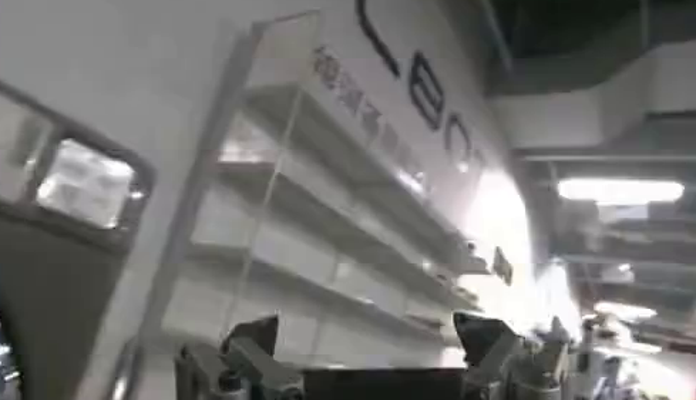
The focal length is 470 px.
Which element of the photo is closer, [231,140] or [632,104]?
[231,140]

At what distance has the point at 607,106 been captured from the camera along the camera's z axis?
4.238m

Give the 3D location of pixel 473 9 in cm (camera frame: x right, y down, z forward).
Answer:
(109.6, -166.5, 416.6)

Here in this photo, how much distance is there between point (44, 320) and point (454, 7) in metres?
3.879

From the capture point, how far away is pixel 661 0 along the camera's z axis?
4014 millimetres

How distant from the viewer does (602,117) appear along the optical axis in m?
4.337

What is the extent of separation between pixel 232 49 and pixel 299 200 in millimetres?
648

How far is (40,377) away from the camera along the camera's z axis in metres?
0.529

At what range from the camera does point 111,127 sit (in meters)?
1.468

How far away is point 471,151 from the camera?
13.811 feet

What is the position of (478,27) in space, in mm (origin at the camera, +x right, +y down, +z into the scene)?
(1182, -1550, 4293)

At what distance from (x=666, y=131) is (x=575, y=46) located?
4.722 ft

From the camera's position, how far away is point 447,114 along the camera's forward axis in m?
3.725

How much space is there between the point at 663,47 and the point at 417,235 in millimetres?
2697

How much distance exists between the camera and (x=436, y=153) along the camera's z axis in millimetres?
3554

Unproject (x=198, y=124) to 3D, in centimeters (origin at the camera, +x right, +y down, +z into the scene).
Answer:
(-55.1, -27.7, 174.6)

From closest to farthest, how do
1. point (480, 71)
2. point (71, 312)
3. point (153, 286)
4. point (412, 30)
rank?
point (71, 312) < point (153, 286) < point (412, 30) < point (480, 71)

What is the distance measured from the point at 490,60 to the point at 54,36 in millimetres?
4050

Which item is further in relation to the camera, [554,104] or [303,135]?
[554,104]

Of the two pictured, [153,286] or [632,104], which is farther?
[632,104]

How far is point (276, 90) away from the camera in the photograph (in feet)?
5.490

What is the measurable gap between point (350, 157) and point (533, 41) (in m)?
3.291

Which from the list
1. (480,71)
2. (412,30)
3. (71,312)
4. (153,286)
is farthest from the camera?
(480,71)
